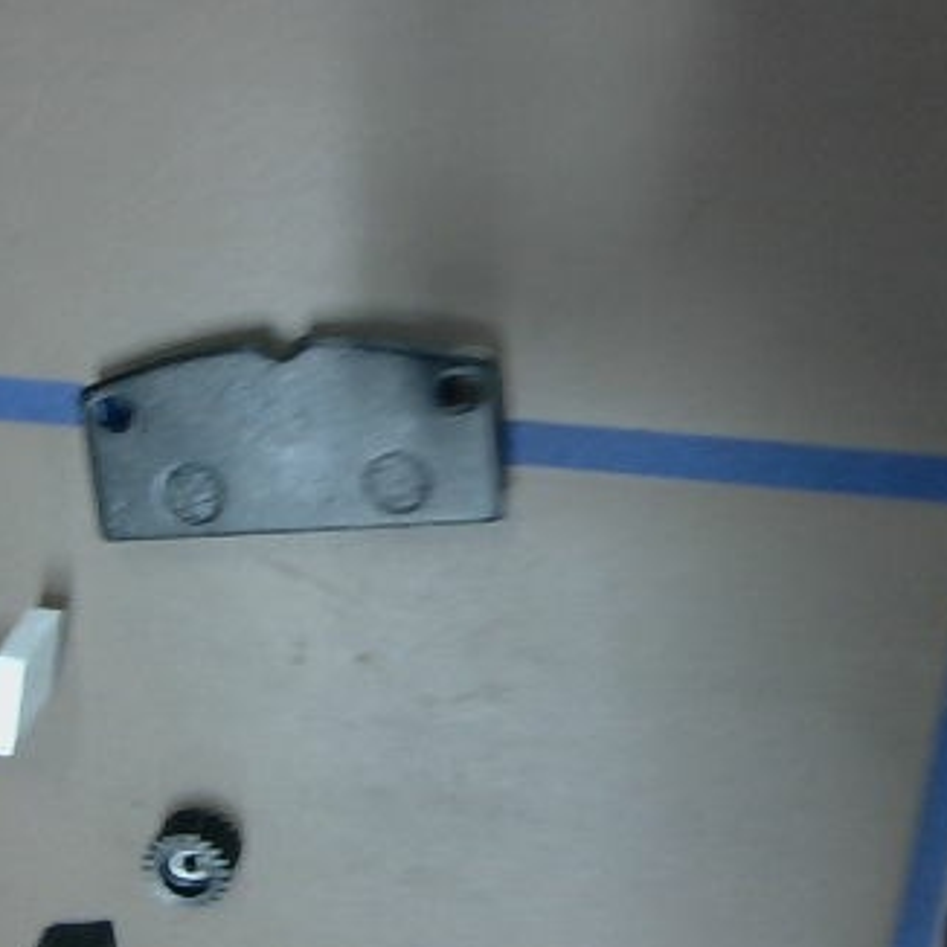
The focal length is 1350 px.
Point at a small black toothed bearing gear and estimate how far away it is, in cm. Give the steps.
Location: (193, 855)
Edges: (178, 900), (205, 808)
Span in the image = √((205 − 178)² + (900 − 808)²) = 96 px
True span ≈ 2.3 cm
Distance from the camera = focal length × true span ÷ span in the image = 1350 × 2.3 ÷ 96 = 32.3 cm
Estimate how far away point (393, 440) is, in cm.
27.9
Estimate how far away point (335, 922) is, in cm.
32.9
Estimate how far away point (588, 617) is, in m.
0.30
